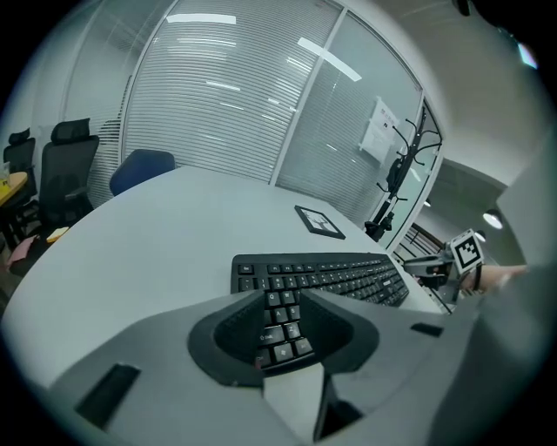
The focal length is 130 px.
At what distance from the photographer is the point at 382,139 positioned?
30.71 inches

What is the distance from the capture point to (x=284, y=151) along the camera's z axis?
734mm

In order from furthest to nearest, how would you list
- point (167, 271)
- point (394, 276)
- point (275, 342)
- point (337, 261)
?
point (394, 276)
point (337, 261)
point (167, 271)
point (275, 342)

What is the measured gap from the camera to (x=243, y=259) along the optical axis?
0.551 ft

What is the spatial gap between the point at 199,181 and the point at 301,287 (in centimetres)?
54.7

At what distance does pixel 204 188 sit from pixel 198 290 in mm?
397

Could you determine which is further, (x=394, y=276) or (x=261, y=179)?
(x=261, y=179)

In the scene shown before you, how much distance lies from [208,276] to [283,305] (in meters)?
0.115

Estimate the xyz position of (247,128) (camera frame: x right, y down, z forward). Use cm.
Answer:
(-18.2, -54.5, 63.8)

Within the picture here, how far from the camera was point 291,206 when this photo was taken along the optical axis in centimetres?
57.8

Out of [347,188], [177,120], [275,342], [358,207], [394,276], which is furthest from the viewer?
[358,207]

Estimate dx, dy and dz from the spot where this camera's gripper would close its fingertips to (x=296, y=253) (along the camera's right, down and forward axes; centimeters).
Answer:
(2.0, -0.3, 10.3)

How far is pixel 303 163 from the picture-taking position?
819mm

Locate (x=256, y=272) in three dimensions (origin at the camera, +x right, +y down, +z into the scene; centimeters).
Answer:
(-3.0, 6.2, 15.9)

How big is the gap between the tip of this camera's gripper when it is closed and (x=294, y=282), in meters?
0.061

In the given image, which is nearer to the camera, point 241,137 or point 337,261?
point 337,261

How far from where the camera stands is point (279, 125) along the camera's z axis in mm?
665

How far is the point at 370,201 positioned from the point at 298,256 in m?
1.247

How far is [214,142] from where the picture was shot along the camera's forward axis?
63.6 cm

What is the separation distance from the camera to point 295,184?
34.96 inches

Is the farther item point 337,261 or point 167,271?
point 337,261

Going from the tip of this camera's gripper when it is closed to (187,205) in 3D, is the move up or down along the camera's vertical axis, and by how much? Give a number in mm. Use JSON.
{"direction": "up", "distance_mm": 103}

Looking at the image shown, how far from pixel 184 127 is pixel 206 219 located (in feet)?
2.295

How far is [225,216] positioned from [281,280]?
0.234 metres

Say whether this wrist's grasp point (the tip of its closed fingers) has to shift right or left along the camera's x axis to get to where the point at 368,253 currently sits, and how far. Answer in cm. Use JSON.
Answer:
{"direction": "right", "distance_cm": 22.5}

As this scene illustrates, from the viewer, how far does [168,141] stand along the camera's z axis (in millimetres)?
554

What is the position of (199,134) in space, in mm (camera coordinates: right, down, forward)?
(-455, -510, 591)
